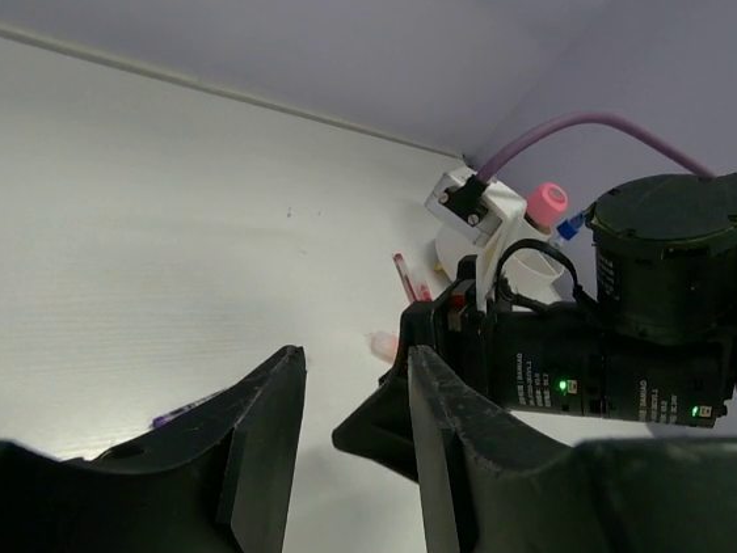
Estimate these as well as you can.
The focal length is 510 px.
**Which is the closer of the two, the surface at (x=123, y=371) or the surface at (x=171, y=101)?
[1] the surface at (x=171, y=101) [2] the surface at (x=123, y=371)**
[2] the surface at (x=123, y=371)

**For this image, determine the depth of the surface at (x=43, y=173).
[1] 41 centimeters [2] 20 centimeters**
[1] 41 centimeters

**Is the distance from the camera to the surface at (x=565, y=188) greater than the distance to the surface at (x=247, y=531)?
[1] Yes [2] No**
[1] Yes

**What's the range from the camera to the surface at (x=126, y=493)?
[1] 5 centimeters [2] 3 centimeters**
[1] 5 centimeters

